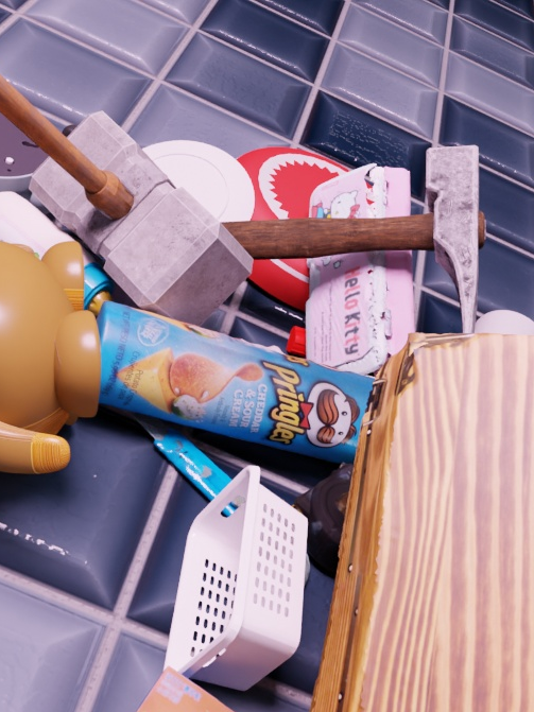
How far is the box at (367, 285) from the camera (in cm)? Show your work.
Opposite edges: (361, 166), (361, 374)
True span parallel to the image plane ≈ 17.6 cm
Apparent span = 374 - 166 = 208 px
Focal length ≈ 970 px
Depth = focal length * true span / apparent span = 970 * 17.6 / 208 = 82.1 cm
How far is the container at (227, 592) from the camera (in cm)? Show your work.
Opposite edges: (256, 465), (217, 686)
True span parallel to the image plane ≈ 13.6 cm
Apparent span = sqrt((256 - 217)^2 + (686 - 465)^2) = 224 px
Depth = focal length * true span / apparent span = 970 * 13.6 / 224 = 58.9 cm
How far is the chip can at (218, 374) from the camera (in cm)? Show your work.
Opposite edges: (100, 351), (363, 423)
True span parallel to the image plane ≈ 20.0 cm
Apparent span = sqrt((363 - 100)^2 + (423 - 351)^2) = 273 px
Depth = focal length * true span / apparent span = 970 * 20.0 / 273 = 71.1 cm
